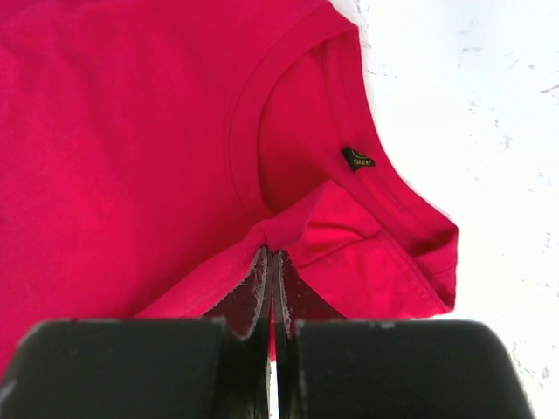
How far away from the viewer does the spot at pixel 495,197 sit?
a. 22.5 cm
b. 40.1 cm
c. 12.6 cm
a.
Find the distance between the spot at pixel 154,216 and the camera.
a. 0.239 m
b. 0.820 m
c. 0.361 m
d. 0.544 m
a.
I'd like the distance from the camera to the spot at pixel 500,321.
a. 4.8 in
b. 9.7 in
b.
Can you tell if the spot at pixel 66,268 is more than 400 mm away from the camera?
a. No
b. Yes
a.
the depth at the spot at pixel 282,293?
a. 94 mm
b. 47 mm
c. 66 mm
a.
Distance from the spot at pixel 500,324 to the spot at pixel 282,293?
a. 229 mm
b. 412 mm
a.
